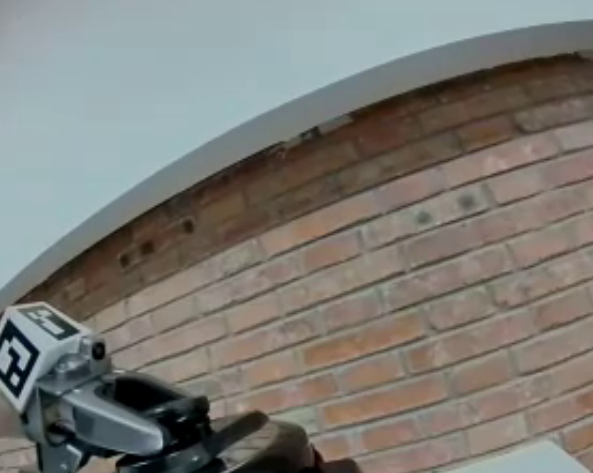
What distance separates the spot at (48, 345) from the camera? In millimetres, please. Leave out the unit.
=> 214
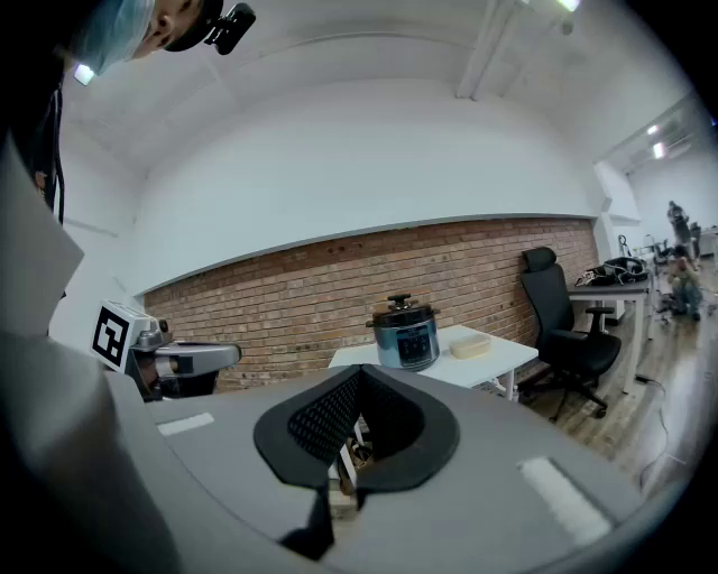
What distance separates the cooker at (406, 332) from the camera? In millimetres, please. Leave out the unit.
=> 543
